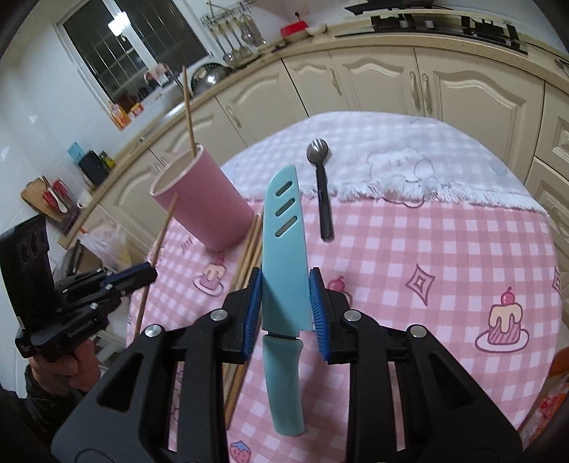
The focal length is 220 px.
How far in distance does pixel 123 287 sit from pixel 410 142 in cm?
35.3

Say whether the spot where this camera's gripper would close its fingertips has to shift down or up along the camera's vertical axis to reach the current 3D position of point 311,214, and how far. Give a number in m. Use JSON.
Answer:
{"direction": "up", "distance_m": 0.042}

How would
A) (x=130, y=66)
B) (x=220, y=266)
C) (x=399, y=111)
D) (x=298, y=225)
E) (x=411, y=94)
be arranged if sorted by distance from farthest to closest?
(x=130, y=66), (x=399, y=111), (x=411, y=94), (x=220, y=266), (x=298, y=225)

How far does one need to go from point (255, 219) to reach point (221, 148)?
98.9 centimetres

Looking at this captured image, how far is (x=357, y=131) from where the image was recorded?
0.301 meters

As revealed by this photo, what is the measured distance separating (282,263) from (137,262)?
1369 mm

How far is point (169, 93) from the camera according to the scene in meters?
1.243

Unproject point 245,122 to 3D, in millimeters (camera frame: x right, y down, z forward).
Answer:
(-228, -531, 1115)

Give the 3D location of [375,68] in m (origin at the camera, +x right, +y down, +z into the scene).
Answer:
(0.315, -0.537, 0.600)

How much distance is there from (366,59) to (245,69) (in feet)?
2.139

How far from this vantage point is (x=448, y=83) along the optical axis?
403 millimetres

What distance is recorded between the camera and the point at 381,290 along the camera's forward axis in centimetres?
15.8

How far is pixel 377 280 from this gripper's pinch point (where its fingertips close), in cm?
8.3

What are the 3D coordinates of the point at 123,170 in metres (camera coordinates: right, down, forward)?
(-0.843, -0.255, 0.890)

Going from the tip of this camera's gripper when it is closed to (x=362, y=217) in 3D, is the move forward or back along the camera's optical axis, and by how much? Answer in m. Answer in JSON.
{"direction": "forward", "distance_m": 0.081}

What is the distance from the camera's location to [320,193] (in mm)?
246

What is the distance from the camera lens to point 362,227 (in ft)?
0.664

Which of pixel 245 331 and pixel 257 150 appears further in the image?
pixel 257 150

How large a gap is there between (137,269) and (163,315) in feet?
0.365

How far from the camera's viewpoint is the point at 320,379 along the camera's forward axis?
132 mm

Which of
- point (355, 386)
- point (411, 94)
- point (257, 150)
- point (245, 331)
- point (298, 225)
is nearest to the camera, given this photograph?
point (355, 386)

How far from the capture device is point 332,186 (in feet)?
0.808

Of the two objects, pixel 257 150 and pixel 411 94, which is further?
pixel 411 94

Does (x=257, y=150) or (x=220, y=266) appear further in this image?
(x=257, y=150)

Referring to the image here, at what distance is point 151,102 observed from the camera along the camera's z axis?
123.0 cm

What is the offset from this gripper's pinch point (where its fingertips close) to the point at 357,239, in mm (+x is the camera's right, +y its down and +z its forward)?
(65, -18, 68)

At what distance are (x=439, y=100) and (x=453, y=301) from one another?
2.137 feet
